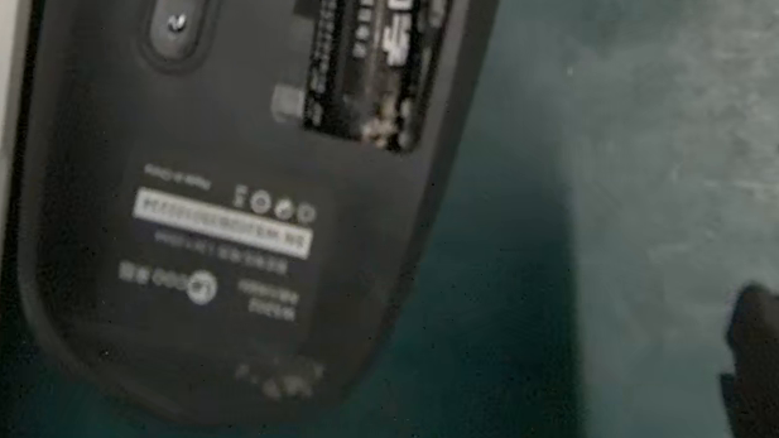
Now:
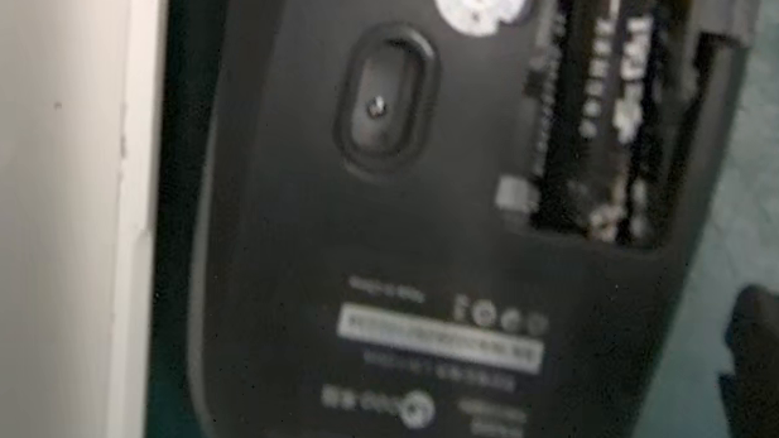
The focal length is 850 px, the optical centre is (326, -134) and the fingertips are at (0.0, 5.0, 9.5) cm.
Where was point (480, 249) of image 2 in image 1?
[257, 145]
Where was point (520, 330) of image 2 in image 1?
[292, 218]
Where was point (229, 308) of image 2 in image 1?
[41, 188]
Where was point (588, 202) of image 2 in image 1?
[360, 115]
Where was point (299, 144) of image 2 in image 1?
[101, 47]
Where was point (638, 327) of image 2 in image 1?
[398, 222]
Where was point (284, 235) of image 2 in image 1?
[87, 125]
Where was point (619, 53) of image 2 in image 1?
out of view
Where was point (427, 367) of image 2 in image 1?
[211, 249]
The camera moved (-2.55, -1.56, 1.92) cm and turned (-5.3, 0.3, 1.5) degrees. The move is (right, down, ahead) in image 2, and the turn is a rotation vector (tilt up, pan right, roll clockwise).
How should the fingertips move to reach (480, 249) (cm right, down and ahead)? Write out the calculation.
Match in image 1: (257, 145)
Lens distortion: small
Corrected for the turn = (257, 145) rotated by (5.3, -0.3, -1.5) degrees = (260, 62)
Disparity in x = 260 - 480 = -220 px
Pixels from centre = 260 - 326 = -66 px
Depth = (focal length * move right - pixels from centre * move ahead) / disparity = (850 * (-2.55) - (-66) * 1.92) / (-220) = (-2167.5 - (-126.72)) / (-220) = -2040.78 / (-220) = 9.3 cm
Right of the camera ≈ 1.7 cm
Down from the camera ≈ 3.9 cm
Offset = (right, down, depth) - fingertips = (1.7, 3.9, 9.3) - (0.0, 5.0, 9.5) = (1.7, -1.1, -0.2) cm
Would closing now pinch that exact spot? maybe
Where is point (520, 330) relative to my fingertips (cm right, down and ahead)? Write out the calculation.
Match in image 1: (292, 218)
Lens distortion: small
Corrected for the turn = (292, 218) rotated by (5.3, -0.3, -1.5) degrees = (297, 130)
Disparity in x = 297 - 520 = -223 px
Pixels from centre = 297 - 326 = -29 px
Depth = (focal length * move right - pixels from centre * move ahead) / disparity = (850 * (-2.55) - (-29) * 1.92) / (-223) = (-2167.5 - (-55.68)) / (-223) = -2111.82 / (-223) = 9.5 cm
Right of the camera ≈ 2.2 cm
Down from the camera ≈ 4.8 cm
Offset = (right, down, depth) - fingertips = (2.2, 4.8, 9.5) - (0.0, 5.0, 9.5) = (2.2, -0.2, 0.0) cm
Would closing now pinch that exact spot? maybe
